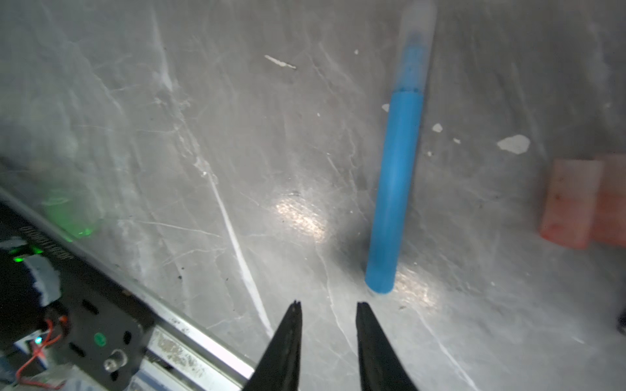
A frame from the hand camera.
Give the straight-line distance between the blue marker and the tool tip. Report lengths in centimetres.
6.1 cm
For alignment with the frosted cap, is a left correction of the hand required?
no
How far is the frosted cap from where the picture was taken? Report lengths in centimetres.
10.7 cm
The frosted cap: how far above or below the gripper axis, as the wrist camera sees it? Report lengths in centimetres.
up 9.8 cm
